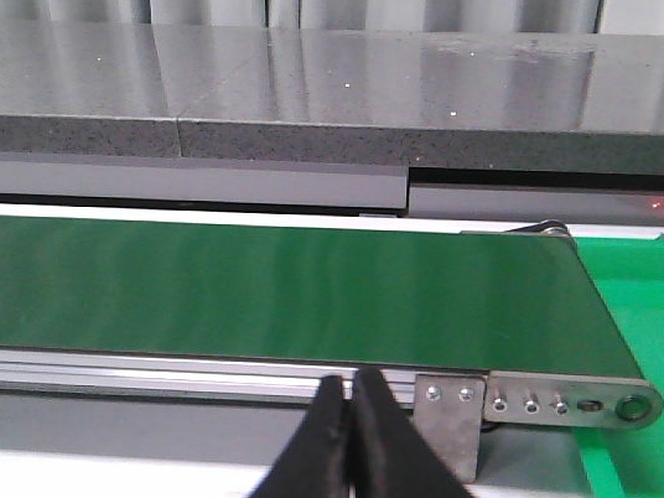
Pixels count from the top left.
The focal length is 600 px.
Looking through the camera, the point at [238, 21] is about 1083 mm away.
Looking at the point at [60, 126] and the point at [440, 351], the camera sits closer to the point at [440, 351].
The camera is separated from the point at [69, 159] by 627 mm.
